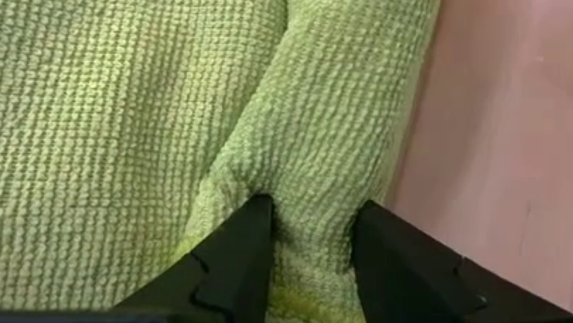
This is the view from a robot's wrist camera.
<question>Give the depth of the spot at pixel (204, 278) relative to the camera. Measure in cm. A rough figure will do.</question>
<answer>I'd estimate 7 cm.</answer>
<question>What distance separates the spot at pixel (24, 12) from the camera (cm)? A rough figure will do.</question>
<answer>10 cm.</answer>
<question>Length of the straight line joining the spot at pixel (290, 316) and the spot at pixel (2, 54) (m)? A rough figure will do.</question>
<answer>About 0.08 m.</answer>
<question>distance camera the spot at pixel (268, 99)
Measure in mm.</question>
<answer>Roughly 96 mm.</answer>
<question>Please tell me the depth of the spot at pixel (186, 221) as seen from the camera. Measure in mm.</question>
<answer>Its depth is about 105 mm.</answer>
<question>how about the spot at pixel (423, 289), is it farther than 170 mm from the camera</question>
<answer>no</answer>
